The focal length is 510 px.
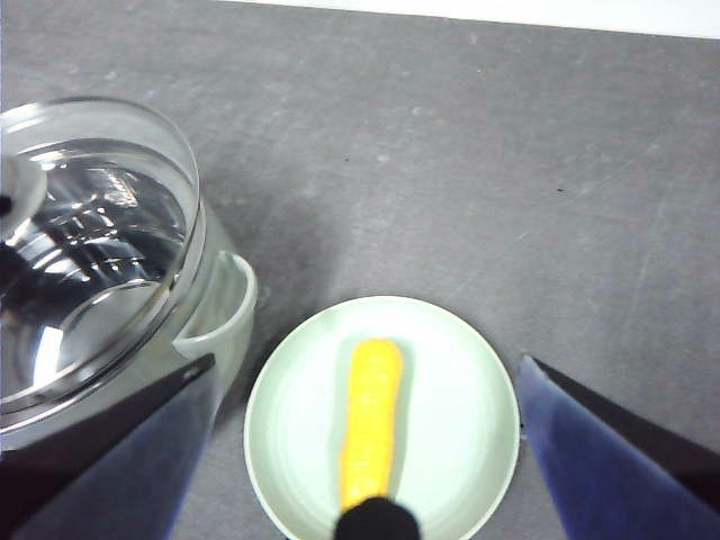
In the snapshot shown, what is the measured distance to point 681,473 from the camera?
77mm

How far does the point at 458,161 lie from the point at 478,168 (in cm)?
2.3

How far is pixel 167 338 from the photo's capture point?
0.310m

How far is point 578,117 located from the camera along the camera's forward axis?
1.855 feet

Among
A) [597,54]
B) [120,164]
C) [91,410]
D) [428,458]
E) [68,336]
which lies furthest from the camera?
[597,54]

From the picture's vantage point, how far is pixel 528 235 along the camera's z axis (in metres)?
0.483

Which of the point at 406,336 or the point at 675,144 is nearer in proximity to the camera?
the point at 406,336

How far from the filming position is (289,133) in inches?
23.54

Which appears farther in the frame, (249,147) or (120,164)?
(249,147)

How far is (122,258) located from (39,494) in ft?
1.416

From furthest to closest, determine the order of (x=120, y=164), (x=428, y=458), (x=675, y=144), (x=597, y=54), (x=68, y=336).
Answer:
(x=597, y=54), (x=675, y=144), (x=68, y=336), (x=120, y=164), (x=428, y=458)

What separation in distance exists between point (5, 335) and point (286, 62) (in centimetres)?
46.2

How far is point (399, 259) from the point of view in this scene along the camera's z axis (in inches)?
18.97

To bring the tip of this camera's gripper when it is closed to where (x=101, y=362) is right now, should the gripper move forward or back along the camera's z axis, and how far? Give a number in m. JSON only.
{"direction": "forward", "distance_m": 0.157}

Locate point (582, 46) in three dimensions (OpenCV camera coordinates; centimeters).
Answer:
(26.6, -27.7, 63.6)

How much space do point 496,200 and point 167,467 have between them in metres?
0.455

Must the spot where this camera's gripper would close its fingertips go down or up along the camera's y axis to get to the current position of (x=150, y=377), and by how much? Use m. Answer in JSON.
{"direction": "down", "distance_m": 0.041}

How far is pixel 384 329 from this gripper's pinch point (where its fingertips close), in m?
0.297

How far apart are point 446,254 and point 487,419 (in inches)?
6.30

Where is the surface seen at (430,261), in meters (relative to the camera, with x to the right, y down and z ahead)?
(0.058, -0.007, 0.477)

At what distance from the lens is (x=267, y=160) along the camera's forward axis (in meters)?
0.575

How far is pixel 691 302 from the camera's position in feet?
1.403

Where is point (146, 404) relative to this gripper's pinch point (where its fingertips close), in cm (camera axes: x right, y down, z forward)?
(-4.2, 0.0, -3.7)

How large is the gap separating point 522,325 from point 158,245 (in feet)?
1.055

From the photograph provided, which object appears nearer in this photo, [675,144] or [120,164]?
[120,164]

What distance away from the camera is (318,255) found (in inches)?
19.39

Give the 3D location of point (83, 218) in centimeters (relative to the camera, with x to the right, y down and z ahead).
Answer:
(-24.0, -4.2, 42.9)
